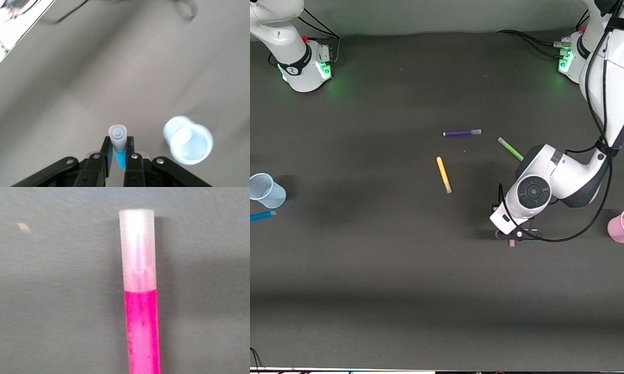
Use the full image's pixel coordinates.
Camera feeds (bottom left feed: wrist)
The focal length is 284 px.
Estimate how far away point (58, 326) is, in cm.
14.9
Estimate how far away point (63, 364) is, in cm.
15.6
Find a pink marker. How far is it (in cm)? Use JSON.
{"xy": [140, 354], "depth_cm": 13.2}
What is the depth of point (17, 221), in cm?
13.4
